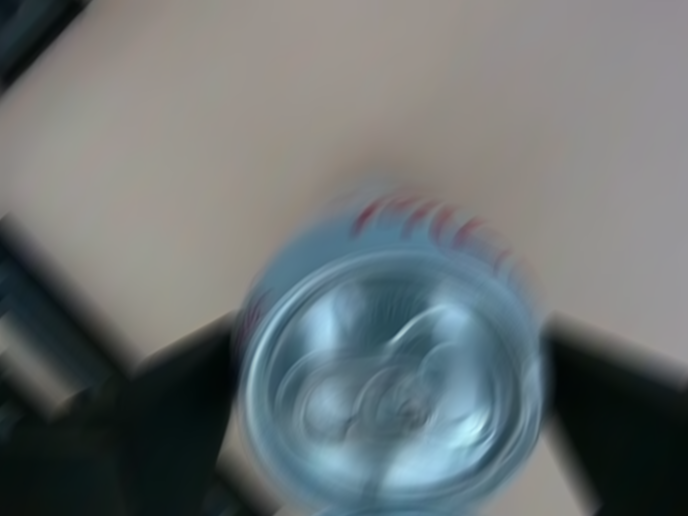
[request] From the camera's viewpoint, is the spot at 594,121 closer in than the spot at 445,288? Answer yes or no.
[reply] No.
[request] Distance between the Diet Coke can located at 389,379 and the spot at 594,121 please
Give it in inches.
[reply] 5.3
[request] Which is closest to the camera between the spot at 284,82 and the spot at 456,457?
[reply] spot at 456,457
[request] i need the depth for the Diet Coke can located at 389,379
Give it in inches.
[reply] 3.2
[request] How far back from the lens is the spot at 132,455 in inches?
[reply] 2.4
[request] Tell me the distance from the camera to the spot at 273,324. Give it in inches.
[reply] 3.2
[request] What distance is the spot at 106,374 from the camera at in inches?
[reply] 7.6
